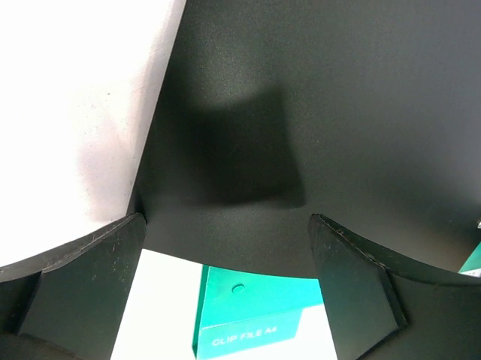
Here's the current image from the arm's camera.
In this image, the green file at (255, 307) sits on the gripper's right.
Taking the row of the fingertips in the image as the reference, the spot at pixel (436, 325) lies below it.
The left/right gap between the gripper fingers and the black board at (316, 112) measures 44 mm right.
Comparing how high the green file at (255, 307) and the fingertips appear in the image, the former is lower.
